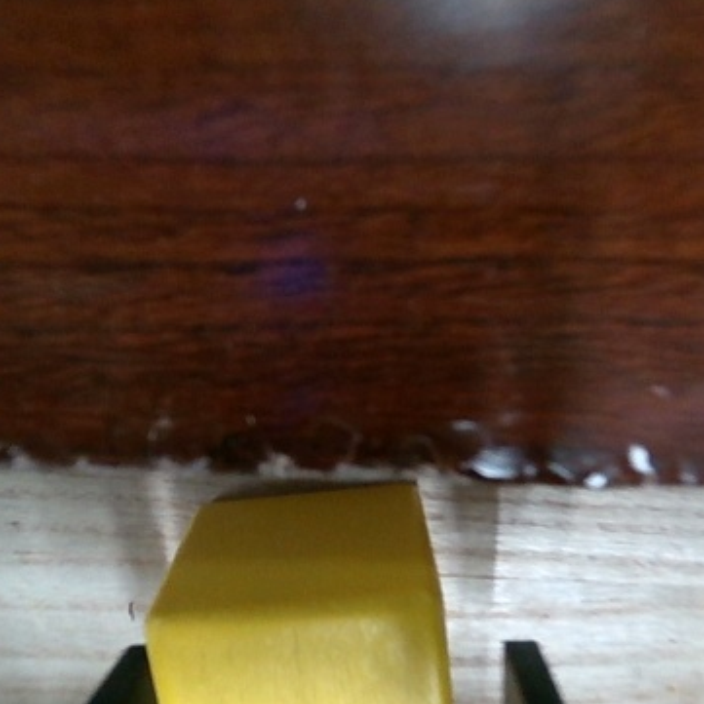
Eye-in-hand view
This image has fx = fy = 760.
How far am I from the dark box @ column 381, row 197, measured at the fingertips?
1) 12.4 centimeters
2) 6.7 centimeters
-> 1) 12.4 centimeters
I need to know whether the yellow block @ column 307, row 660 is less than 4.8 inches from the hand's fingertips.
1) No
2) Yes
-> 2) Yes
